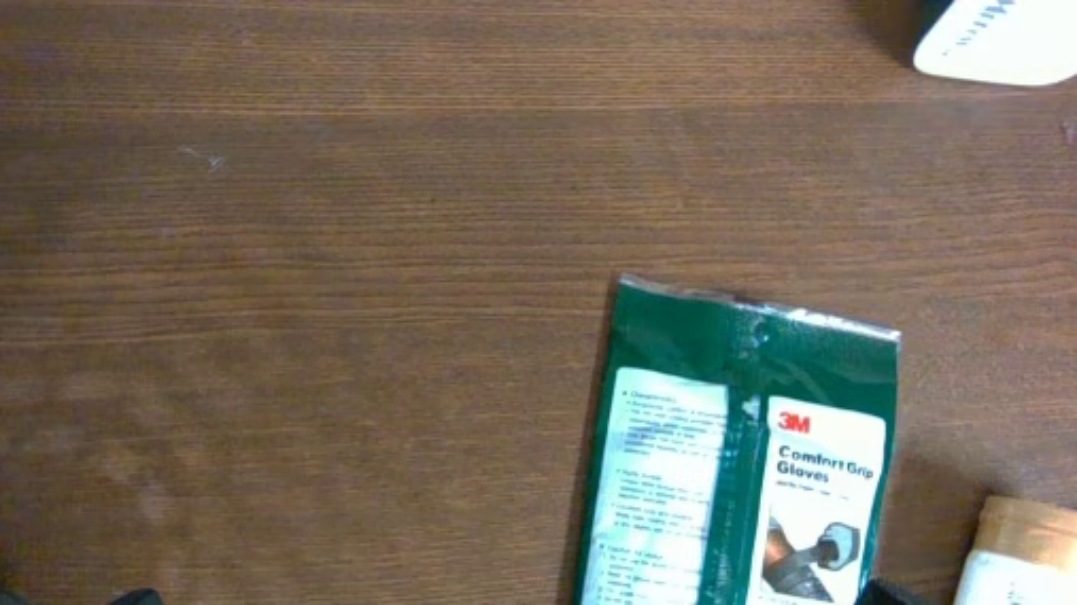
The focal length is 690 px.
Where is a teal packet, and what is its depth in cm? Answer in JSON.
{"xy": [748, 391], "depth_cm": 31.7}
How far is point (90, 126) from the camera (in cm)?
32.3
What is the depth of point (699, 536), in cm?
30.4
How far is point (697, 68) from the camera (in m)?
0.352
